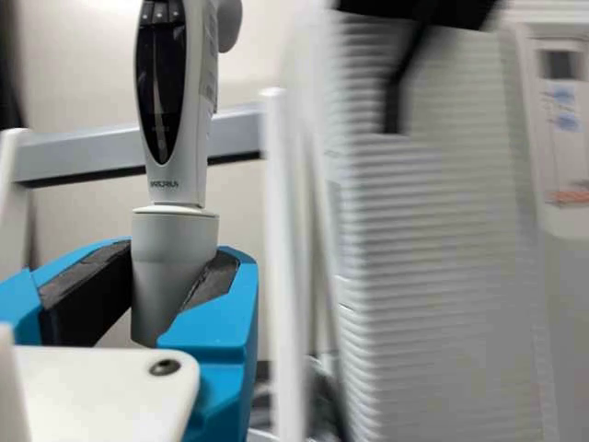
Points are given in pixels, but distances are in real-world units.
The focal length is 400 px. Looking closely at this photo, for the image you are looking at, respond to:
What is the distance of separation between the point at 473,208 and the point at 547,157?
6.1cm

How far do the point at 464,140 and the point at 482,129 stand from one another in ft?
0.05

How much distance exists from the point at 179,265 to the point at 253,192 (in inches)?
32.59

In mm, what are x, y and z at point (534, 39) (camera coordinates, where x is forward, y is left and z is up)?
(273, -161, 123)

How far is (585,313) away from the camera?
0.26m

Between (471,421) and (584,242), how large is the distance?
13.7 cm

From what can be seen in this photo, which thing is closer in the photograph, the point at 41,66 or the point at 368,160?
the point at 368,160

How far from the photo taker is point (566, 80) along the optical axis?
0.27 metres

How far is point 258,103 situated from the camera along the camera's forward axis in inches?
14.40

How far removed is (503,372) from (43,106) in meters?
1.27

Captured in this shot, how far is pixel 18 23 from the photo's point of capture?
1.15m

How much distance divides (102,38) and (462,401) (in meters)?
1.22

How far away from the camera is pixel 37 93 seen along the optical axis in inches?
44.56

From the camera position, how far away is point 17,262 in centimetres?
39.2

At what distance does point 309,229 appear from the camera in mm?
361

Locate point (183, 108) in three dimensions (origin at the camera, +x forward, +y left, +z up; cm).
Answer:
(11.6, 3.2, 3.3)

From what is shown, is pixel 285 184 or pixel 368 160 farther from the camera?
pixel 285 184

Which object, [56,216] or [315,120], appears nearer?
[315,120]

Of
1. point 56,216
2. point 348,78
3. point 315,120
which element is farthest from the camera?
point 56,216

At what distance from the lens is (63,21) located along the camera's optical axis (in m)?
1.13

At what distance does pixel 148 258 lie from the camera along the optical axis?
0.374 feet

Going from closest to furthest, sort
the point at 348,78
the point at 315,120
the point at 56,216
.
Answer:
the point at 348,78 < the point at 315,120 < the point at 56,216

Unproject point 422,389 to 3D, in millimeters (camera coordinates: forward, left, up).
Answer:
(265, -84, -110)
